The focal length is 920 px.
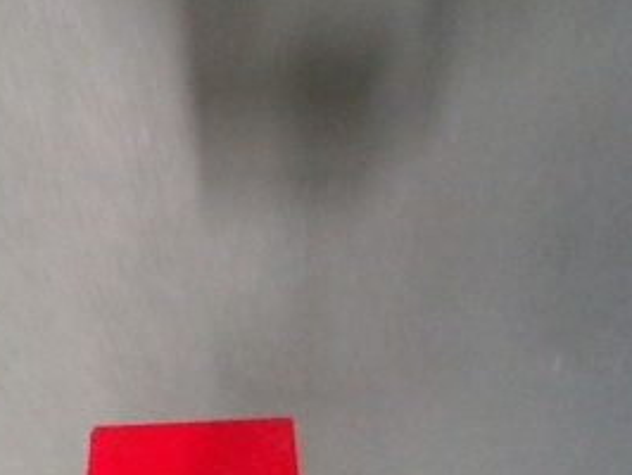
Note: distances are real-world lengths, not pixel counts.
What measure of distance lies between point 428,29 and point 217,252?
0.07 metres

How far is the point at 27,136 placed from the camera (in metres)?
0.18

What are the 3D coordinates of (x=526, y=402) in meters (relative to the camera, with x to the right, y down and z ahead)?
(0.053, 0.042, 0.236)

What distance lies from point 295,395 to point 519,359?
2.17 inches

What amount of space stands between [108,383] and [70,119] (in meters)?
0.07

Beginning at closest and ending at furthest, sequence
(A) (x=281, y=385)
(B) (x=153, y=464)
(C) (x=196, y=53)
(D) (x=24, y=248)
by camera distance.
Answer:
(B) (x=153, y=464)
(C) (x=196, y=53)
(D) (x=24, y=248)
(A) (x=281, y=385)

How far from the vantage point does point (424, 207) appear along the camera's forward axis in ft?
0.66

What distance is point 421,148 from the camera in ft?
0.63

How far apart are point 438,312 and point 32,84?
0.10m

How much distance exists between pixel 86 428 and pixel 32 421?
0.01 meters

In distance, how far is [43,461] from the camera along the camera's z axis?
0.24 m

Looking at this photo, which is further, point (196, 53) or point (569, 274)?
point (569, 274)

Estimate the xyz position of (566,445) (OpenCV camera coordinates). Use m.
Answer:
(0.066, 0.055, 0.247)

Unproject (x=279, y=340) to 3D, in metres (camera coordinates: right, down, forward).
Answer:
(-0.009, 0.025, 0.219)

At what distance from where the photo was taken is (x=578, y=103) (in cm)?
18.8

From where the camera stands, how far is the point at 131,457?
146mm

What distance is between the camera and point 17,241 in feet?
0.65

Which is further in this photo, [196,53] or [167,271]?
[167,271]

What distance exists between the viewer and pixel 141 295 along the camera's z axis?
0.21 meters

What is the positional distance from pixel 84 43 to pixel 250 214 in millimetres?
50

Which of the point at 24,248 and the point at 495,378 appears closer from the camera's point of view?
the point at 24,248

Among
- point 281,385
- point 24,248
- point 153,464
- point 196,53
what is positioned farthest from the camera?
point 281,385

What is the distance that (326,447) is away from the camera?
0.24 meters
